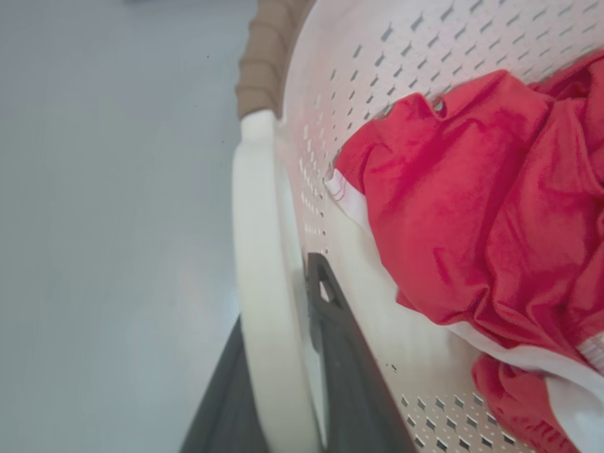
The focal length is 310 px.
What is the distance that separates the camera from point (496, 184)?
0.612 ft

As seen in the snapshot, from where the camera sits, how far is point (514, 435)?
0.16m

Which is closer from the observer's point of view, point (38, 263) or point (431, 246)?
point (431, 246)

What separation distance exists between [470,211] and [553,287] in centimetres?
5.9

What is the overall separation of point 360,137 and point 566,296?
0.14m

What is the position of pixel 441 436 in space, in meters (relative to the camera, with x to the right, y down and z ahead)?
(0.076, 0.115, 0.162)

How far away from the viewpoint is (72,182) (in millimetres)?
335

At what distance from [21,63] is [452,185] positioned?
1.581 feet

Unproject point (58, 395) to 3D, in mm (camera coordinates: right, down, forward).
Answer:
(-245, 170, 295)

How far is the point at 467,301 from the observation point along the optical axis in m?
0.17

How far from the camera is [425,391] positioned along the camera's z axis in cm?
18.3

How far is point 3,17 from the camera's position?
1.168 ft

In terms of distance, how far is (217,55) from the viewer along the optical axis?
0.38 metres

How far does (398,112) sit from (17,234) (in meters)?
0.41

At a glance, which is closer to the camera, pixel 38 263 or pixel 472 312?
pixel 472 312

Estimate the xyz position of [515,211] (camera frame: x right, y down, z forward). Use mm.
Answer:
(122, -8, 177)

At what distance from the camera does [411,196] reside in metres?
0.18

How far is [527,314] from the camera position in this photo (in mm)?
164

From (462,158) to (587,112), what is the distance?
0.07 m

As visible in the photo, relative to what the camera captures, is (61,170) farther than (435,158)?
Yes

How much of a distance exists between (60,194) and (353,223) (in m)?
0.33
